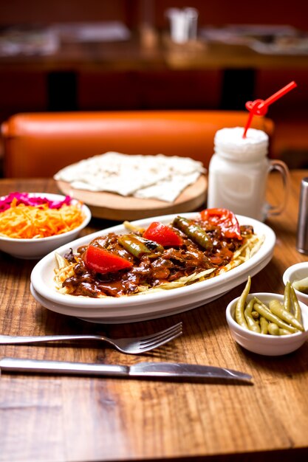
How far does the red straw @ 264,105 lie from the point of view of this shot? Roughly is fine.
approximately 131 centimeters

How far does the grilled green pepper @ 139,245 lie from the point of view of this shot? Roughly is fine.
approximately 117 centimeters

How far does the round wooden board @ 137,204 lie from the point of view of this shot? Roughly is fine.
approximately 140 centimeters

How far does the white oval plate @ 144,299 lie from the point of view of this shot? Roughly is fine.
approximately 109 centimeters

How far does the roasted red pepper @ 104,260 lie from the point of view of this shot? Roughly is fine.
approximately 114 centimeters

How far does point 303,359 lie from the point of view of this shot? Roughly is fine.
approximately 107 centimeters

